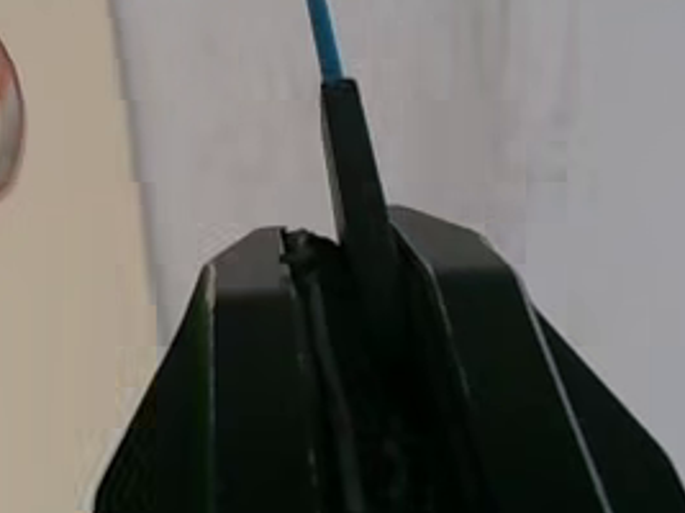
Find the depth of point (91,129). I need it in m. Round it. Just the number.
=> 0.54
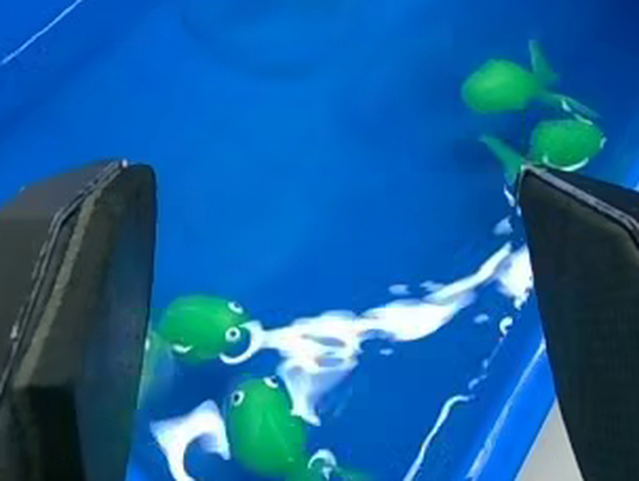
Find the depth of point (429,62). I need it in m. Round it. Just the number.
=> 0.26
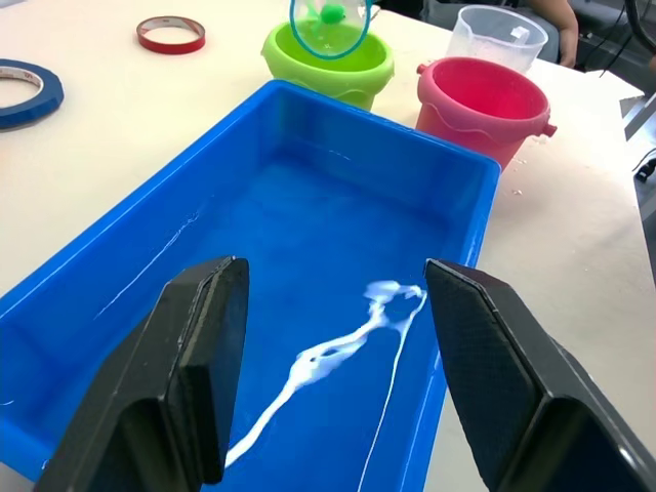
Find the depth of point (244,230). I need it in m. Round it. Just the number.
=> 0.28
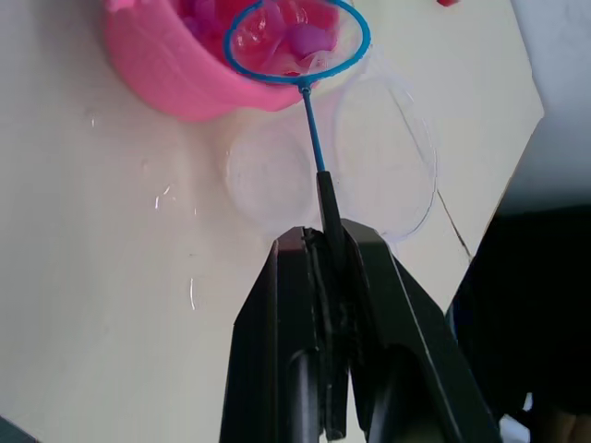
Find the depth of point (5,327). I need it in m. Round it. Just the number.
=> 0.15
